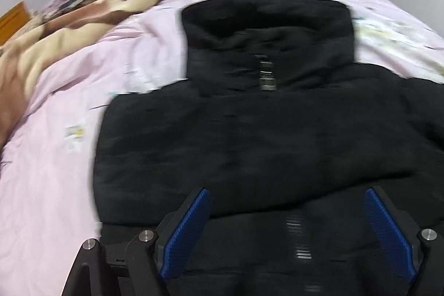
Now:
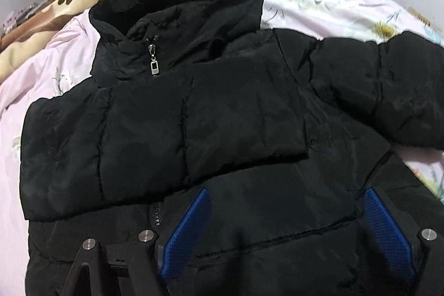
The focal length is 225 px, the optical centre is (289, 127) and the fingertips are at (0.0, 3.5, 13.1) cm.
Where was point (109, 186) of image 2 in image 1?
[247, 194]
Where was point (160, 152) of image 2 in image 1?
[306, 165]
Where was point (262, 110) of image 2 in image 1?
[386, 136]
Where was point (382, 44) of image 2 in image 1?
out of view
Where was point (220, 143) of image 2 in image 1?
[358, 160]
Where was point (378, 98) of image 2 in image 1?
out of view
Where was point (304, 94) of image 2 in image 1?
[407, 126]
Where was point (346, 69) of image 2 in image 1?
[433, 108]
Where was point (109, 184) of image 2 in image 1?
[248, 192]
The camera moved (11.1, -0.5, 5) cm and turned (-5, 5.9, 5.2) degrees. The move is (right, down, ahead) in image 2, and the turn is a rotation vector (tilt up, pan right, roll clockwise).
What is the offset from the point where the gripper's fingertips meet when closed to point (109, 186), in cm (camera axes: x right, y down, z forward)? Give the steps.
In image 1: (247, 194)
Lens distortion: too large to triangulate
Estimated depth ~ 15.2 cm
Right of the camera ~ -16.5 cm
Down from the camera ~ 5.4 cm
From the fingertips = (right, down, depth) - fingertips = (-16.5, 5.4, 15.2) - (0.0, 3.5, 13.1) = (-16.5, 1.9, 2.1) cm
Between the fingers? no
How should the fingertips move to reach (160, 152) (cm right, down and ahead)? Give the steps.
In image 1: (306, 165)
Lens distortion: too large to triangulate
Estimated depth ~ 17.4 cm
Right of the camera ~ -11.3 cm
Down from the camera ~ 2.2 cm
From the fingertips = (right, down, depth) - fingertips = (-11.3, 2.2, 17.4) - (0.0, 3.5, 13.1) = (-11.3, -1.3, 4.3) cm
Between the fingers? no
